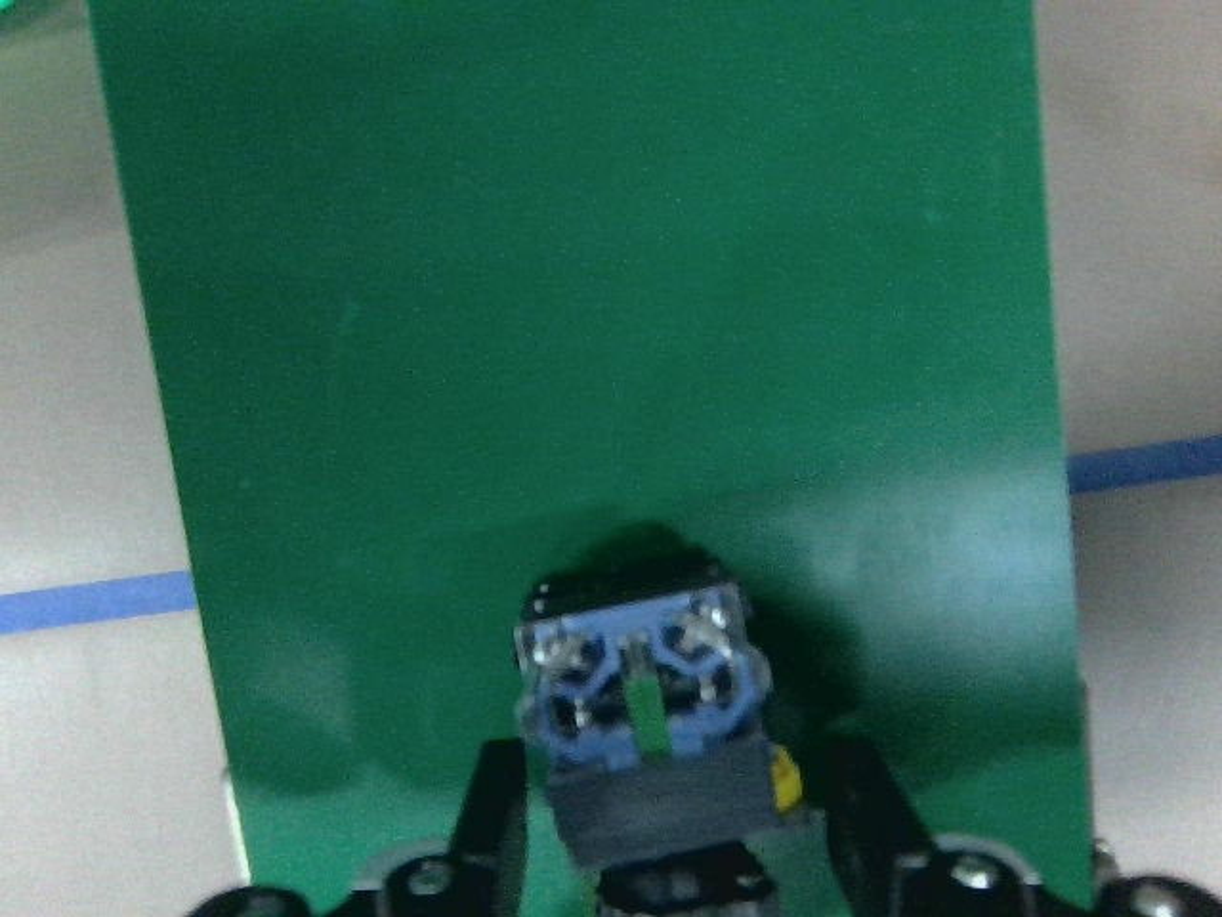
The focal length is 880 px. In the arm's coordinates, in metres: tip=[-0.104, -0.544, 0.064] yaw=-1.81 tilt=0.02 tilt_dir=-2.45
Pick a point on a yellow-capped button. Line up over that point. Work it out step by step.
Yellow-capped button: pixel (638, 677)
Going straight down, the gripper lands at: (684, 779)
Gap right in the image ≈ -0.009 m
Gap up in the image ≈ 0.030 m
Image right, in the arm's axes = (cos(yaw), sin(yaw)) = (cos(-1.81), sin(-1.81)) = (-0.237, -0.972)
Image up, in the arm's axes = (-sin(yaw), cos(yaw)) = (0.972, -0.237)
Move = gap right * image right + gap up * image up = -0.009 * (-0.237, -0.972) + 0.030 * (0.972, -0.237) = (0.031, 0.002) m
New position = tip + move = (-0.104, -0.544) + (0.031, 0.002) = (-0.073, -0.542) m
Distance to move = sqrt(0.031^2 + 0.002^2) = 0.031 m
Already lined up (within 0.02 m)? 0.031 >= 0.02, so no
